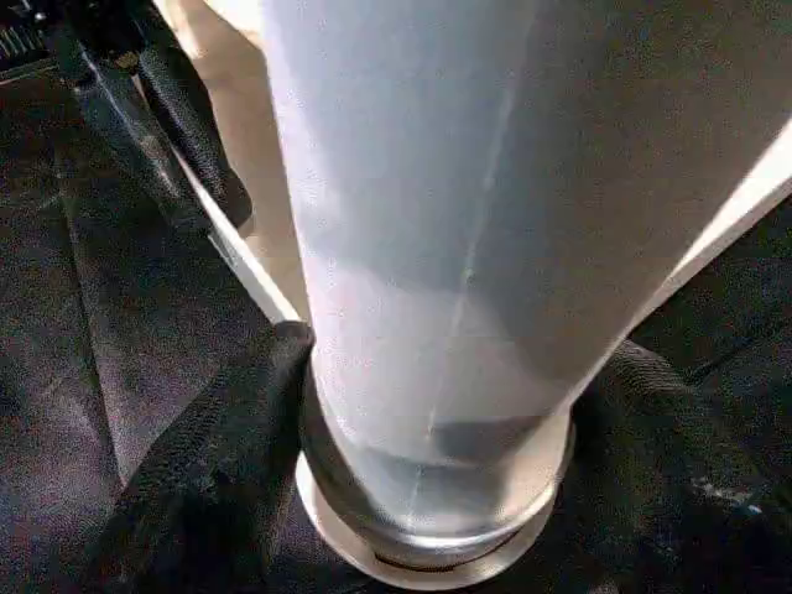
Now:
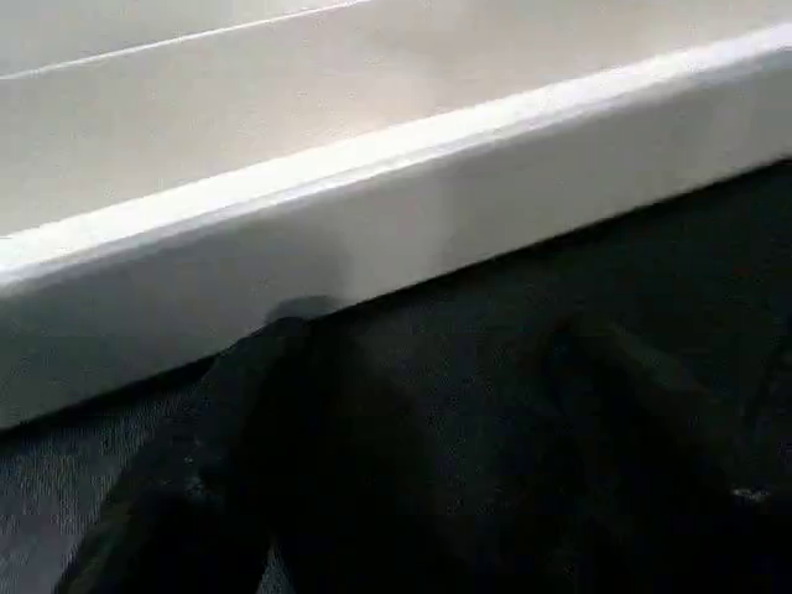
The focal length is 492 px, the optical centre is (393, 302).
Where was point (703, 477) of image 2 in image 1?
on the gripper
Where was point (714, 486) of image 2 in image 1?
on the gripper
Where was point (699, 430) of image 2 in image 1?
on the gripper
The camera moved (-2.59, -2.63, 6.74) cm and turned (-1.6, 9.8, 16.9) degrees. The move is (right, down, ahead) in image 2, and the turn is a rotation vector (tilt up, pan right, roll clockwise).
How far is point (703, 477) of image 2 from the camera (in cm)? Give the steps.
Same point in image 1: it moves with the camera, so can't triangulate
Estimated depth: about 6.4 cm
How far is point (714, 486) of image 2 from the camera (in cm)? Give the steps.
Same point in image 1: it moves with the camera, so can't triangulate
Estimated depth: about 6.2 cm
